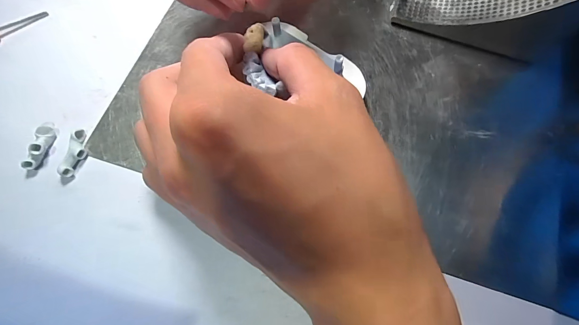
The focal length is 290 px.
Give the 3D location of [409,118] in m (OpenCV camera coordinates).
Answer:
(0.073, -0.027, 0.175)

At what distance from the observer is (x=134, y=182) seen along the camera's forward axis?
6.22 inches

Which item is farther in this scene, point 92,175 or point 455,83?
point 455,83

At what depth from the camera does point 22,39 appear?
0.610 ft

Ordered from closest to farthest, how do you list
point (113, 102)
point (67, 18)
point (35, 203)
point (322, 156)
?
point (322, 156) < point (35, 203) < point (113, 102) < point (67, 18)

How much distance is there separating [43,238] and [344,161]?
0.16m

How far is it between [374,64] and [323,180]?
0.417ft

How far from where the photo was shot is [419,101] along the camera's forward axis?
179 mm

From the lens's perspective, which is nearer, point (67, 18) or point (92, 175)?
point (92, 175)

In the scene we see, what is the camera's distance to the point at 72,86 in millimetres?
178

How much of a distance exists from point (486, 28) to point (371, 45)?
6.8cm

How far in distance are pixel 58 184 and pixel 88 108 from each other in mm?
48

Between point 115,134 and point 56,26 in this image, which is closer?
point 115,134

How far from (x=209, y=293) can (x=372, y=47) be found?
177mm

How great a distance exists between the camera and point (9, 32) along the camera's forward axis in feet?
0.61

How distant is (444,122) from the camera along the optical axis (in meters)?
0.18

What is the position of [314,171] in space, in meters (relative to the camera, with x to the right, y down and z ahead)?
(0.008, 0.003, 0.090)

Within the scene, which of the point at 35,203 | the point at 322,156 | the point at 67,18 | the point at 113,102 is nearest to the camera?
the point at 322,156

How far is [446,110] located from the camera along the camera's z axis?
17.8 cm

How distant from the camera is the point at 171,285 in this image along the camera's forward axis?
5.54 inches

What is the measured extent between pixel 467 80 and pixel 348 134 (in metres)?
0.13

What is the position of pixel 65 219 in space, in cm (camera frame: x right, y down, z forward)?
(-11.7, 3.0, 15.0)

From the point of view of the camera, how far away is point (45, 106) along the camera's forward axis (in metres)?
0.17
